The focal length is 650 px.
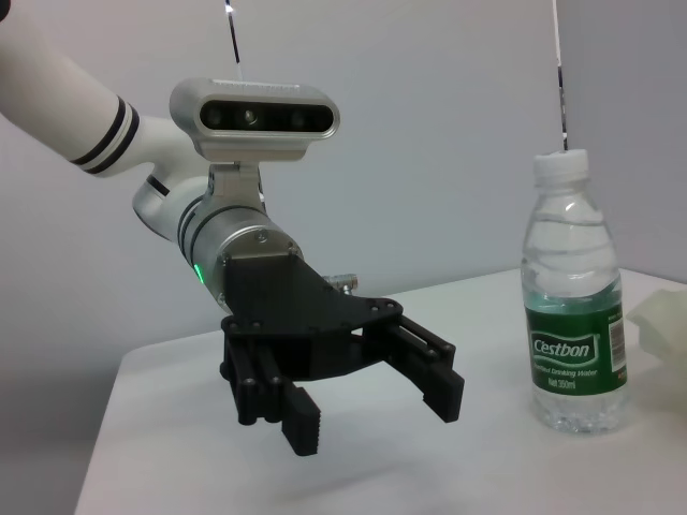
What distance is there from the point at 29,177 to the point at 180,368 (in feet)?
0.918

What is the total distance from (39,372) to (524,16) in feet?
2.377

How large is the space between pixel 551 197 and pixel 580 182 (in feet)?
0.061

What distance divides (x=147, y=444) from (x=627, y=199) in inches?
23.13

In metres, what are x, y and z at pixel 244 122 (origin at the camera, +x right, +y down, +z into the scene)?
(-0.056, -0.072, 0.345)

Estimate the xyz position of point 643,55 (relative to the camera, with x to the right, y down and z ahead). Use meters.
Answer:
(0.310, -0.216, 0.696)

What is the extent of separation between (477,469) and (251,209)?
21.2 cm

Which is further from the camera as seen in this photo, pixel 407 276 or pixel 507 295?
pixel 407 276

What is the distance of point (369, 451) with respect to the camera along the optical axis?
0.436 m

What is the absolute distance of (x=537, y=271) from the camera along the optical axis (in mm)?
407

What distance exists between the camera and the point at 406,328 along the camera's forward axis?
0.342 m

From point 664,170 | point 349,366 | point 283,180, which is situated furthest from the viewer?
point 283,180

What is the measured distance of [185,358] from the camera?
0.698 meters

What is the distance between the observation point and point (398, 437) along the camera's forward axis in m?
0.450

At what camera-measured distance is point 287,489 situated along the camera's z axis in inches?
15.84

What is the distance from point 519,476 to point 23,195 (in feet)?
2.012

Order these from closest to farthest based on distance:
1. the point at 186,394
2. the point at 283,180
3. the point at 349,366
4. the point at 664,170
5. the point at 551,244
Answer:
the point at 349,366, the point at 551,244, the point at 186,394, the point at 664,170, the point at 283,180

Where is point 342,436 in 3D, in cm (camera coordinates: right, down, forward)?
(-0.6, 12.6, 46.4)

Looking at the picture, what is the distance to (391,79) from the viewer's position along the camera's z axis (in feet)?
2.634

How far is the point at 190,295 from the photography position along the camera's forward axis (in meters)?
0.798

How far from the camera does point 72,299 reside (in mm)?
759

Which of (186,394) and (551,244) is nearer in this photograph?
(551,244)

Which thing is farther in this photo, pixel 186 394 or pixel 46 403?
pixel 46 403
